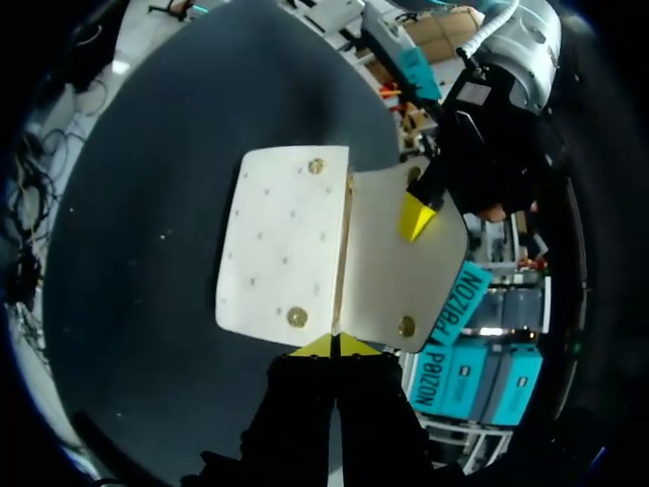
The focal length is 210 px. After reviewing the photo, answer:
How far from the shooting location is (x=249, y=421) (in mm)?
229

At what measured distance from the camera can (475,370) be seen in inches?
26.68

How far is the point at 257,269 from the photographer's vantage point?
0.203 meters

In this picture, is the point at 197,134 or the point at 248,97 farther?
the point at 248,97

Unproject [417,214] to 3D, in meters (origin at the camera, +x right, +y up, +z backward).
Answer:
(0.070, 0.032, -0.174)

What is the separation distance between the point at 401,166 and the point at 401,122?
338.2 cm

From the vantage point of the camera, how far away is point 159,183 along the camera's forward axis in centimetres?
16.7

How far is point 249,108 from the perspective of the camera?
9.84 inches

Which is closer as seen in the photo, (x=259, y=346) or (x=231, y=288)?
(x=231, y=288)

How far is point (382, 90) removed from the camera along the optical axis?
88.63 inches

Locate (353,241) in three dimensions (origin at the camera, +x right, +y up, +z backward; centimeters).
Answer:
(1.9, 1.1, -23.9)

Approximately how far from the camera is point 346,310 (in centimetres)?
23.0

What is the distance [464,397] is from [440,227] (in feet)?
3.145

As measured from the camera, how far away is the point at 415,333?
171 millimetres

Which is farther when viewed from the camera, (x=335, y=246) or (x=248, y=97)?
(x=248, y=97)

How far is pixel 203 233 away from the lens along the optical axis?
213 millimetres

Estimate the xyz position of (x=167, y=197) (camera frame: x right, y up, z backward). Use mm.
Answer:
(-183, 60, -177)

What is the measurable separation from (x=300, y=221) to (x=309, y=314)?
87mm

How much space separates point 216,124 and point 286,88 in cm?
16.8

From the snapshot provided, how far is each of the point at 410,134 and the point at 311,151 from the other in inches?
129.16

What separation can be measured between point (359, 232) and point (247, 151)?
18.8 centimetres
